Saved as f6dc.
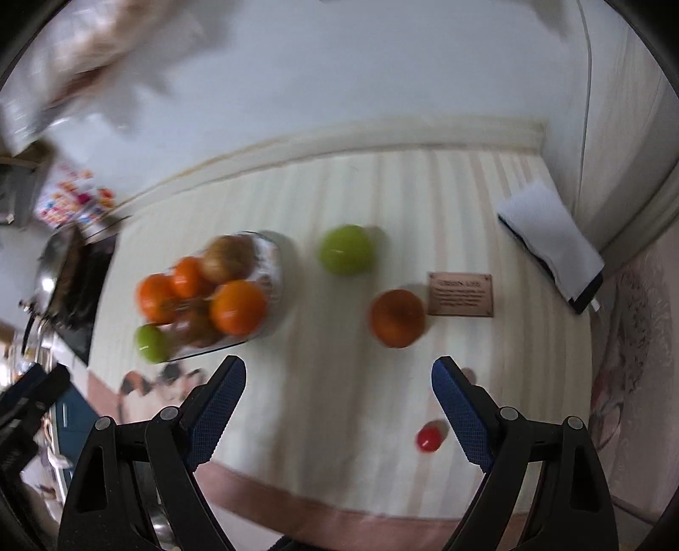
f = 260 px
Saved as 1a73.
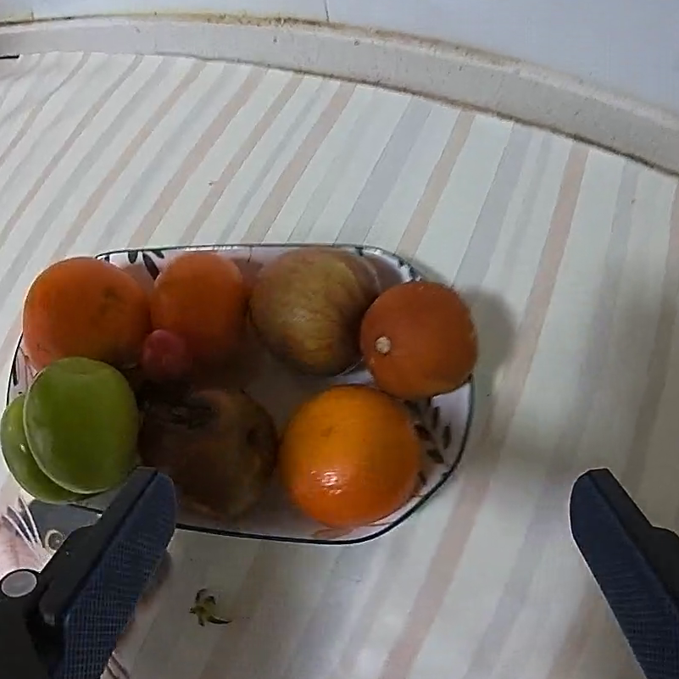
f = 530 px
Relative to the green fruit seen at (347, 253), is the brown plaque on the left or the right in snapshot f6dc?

right

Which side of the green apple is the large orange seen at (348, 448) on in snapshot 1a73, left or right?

right

